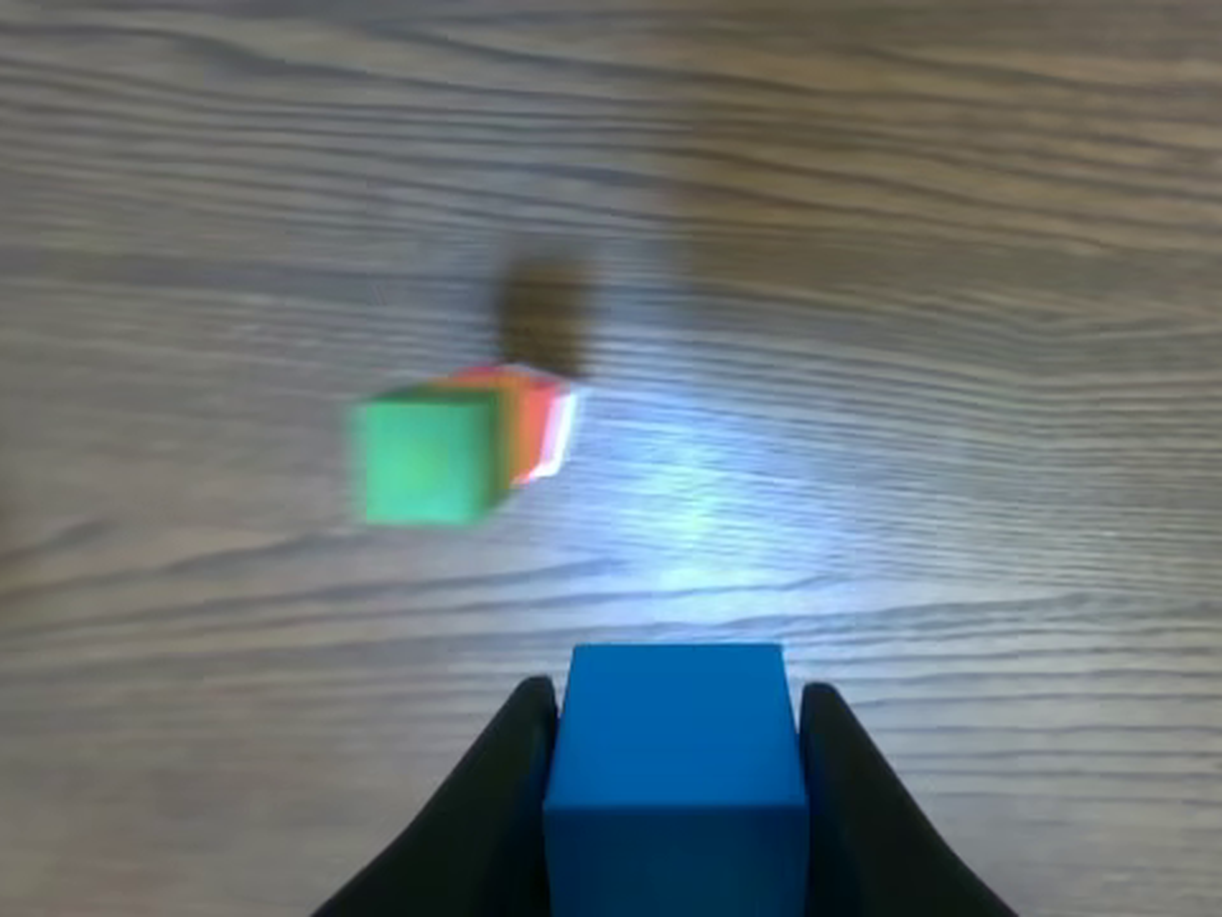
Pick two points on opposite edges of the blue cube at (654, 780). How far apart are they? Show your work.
Real span ≈ 2.3 cm
Endpoints: (551, 780), (803, 780)
Span in the image = 803 − 551 = 252 px
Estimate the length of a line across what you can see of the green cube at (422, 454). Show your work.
Real span ≈ 3.0 cm
Endpoints: (360, 454), (505, 454)
Span in the image = 505 − 360 = 145 px
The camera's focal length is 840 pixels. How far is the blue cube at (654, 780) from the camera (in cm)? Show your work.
Depth = focal length × real span / span in the image = 840 × 2.3 / 252 = 7.7 cm
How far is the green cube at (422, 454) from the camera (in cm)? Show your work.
Depth = focal length × real span / span in the image = 840 × 3.0 / 145 = 17.4 cm
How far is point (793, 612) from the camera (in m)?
0.28
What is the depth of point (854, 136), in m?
0.25
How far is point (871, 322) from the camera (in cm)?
26.1
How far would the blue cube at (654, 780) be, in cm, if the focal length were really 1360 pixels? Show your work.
Depth = focal length × real span / span in the image = 1360 × 2.3 / 252 = 12.4 cm
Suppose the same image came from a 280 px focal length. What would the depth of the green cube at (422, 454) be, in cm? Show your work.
Depth = focal length × real span / span in the image = 280 × 3.0 / 145 = 5.8 cm
